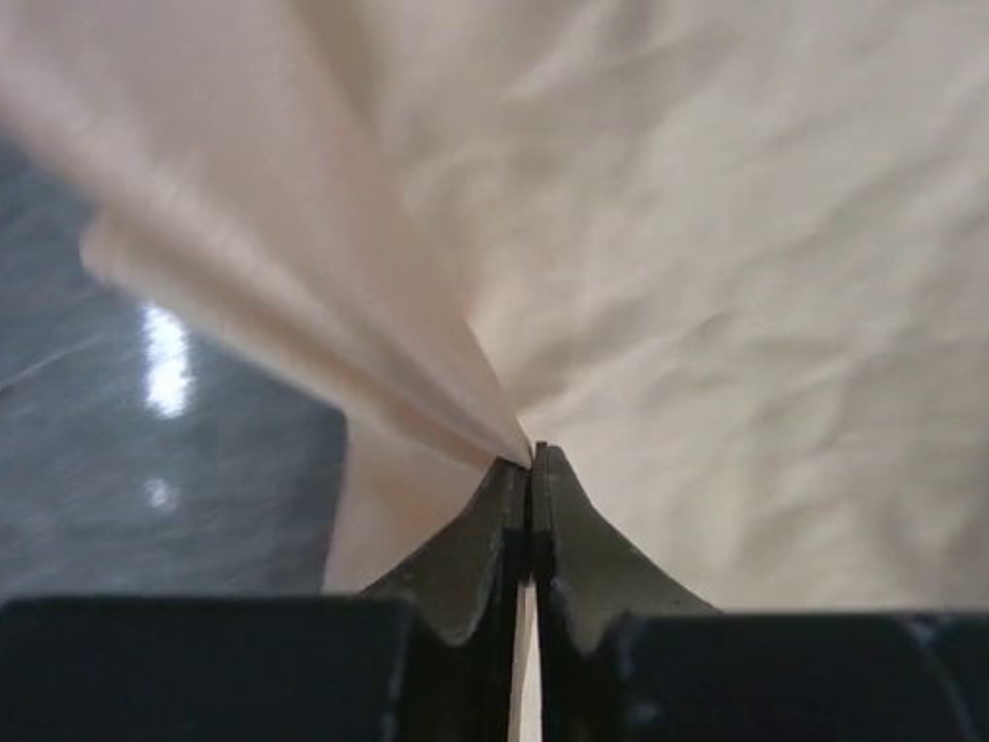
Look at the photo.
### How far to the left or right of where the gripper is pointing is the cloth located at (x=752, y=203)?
6.3 cm right.

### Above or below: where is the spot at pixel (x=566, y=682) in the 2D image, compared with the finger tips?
Below.

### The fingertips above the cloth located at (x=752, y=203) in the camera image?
No.

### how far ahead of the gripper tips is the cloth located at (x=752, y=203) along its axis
9.3 cm.

